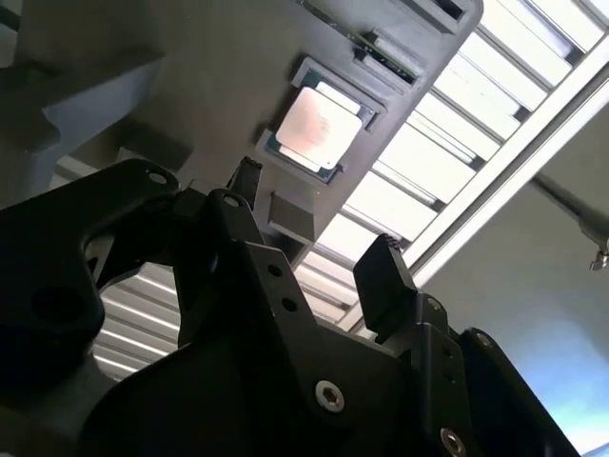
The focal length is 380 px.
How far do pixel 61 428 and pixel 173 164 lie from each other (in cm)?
21.7

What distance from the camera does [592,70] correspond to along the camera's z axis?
0.230m

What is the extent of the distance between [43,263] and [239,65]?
186 millimetres

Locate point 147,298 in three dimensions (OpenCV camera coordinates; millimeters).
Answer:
(-134, 61, 323)

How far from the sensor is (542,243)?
130.9 cm

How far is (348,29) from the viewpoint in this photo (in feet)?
0.690

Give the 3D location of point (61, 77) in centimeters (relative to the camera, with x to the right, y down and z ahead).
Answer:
(-8.9, -5.5, 13.6)

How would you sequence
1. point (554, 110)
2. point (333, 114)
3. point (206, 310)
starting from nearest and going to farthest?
point (206, 310) < point (333, 114) < point (554, 110)

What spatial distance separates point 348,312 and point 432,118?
17.7 centimetres

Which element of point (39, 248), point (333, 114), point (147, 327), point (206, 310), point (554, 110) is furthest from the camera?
point (147, 327)

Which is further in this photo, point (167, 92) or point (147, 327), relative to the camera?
point (147, 327)

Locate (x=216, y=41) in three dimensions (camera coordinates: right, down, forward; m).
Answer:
(-0.050, -0.106, 0.213)

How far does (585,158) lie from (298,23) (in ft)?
4.055

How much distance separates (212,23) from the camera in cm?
20.8

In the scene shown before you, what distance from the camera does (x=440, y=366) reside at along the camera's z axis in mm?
85

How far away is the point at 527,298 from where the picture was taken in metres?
1.453

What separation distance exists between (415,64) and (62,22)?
0.196 meters

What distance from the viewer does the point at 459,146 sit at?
0.256 m

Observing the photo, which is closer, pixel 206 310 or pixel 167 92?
pixel 206 310

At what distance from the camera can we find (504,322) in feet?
5.015

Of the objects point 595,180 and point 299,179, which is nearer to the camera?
point 299,179

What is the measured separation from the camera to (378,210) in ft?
0.922

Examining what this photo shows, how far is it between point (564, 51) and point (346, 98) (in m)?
0.136
